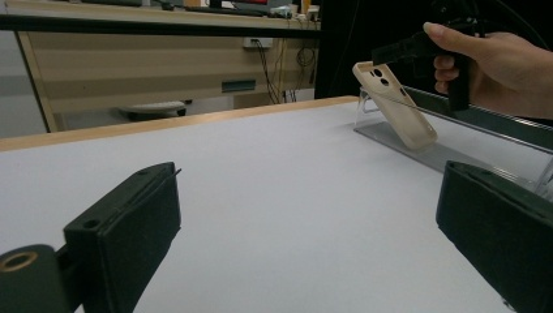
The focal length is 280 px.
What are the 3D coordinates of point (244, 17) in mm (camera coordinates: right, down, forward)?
(-161, -709, 1441)

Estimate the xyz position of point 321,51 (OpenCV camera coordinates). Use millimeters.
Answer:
(244, -560, 1511)

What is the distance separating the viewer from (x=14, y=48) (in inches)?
40.57

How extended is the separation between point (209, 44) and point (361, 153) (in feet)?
4.059

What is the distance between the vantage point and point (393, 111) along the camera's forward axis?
43.5 centimetres

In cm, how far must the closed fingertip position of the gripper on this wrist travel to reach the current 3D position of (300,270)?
12.6

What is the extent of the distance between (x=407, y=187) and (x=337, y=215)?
11.5cm

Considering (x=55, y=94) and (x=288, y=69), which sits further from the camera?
(x=288, y=69)

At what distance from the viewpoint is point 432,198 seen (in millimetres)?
313

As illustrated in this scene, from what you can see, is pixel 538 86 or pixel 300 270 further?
pixel 538 86

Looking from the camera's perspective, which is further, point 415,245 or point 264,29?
point 264,29

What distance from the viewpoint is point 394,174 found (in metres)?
0.357

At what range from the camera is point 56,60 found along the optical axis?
3.701 ft

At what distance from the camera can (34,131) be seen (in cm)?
116.5

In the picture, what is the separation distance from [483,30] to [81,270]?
43.7cm

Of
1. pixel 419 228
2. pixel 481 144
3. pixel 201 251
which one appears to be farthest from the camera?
pixel 481 144

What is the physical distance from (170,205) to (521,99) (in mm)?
398

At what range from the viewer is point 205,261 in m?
0.210

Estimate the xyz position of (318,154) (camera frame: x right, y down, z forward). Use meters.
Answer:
(0.059, -0.002, 0.389)

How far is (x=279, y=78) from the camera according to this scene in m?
1.723

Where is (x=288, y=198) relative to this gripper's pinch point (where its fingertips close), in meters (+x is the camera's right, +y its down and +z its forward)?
(0.002, 0.037, 0.177)

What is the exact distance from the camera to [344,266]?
0.217 meters

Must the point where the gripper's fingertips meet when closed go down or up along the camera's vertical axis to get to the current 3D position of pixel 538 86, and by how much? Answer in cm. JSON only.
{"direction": "up", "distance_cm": 7.9}

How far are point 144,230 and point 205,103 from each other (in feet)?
7.750

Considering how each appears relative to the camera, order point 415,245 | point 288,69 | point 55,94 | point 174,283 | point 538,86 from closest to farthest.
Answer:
point 174,283 → point 415,245 → point 538,86 → point 55,94 → point 288,69

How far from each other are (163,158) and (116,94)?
3.859ft

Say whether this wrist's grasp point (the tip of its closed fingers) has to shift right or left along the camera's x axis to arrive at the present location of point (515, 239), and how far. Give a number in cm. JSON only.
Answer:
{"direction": "right", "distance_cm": 4.5}
